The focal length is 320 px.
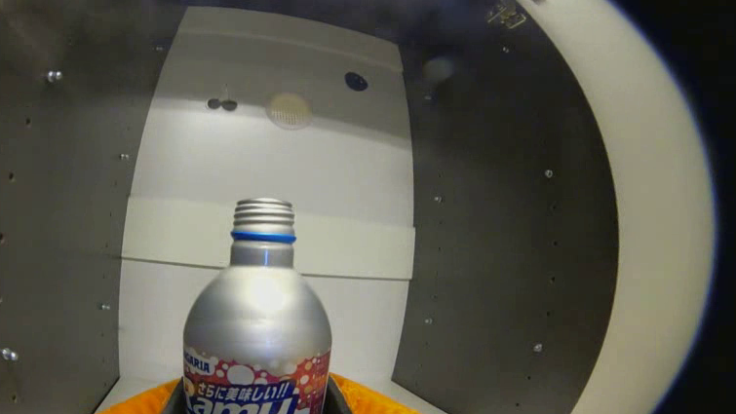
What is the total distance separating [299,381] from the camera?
8.7 centimetres

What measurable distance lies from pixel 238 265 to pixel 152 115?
27.1cm

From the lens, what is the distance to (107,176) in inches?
7.25

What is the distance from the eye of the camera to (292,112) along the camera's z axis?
1.109 ft

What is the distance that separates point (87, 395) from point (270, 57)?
0.459 meters

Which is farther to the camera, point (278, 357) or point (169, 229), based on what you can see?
point (169, 229)

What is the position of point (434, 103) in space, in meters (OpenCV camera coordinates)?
(0.092, -0.146, 0.373)

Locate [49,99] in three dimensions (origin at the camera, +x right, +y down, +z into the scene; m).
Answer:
(-0.152, -0.074, 0.088)

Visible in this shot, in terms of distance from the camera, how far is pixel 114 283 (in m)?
0.206

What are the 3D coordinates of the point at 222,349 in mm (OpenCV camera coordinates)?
(-42, 50, 79)

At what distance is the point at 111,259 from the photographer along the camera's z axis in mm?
200

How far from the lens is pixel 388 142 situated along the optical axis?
1.287ft

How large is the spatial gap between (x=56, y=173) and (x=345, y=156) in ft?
0.948

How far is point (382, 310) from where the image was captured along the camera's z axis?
0.339 meters

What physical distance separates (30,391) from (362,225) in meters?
0.335

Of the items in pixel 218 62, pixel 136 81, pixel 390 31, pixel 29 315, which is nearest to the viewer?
pixel 29 315

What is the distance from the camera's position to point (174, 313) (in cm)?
23.3

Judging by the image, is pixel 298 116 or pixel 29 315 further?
pixel 298 116

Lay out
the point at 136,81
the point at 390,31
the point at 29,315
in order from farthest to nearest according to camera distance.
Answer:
1. the point at 390,31
2. the point at 136,81
3. the point at 29,315

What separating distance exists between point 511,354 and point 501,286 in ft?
0.213

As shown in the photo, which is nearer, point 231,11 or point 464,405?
point 464,405

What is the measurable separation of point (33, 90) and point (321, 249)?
0.942 ft

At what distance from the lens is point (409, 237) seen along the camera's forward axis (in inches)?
14.62
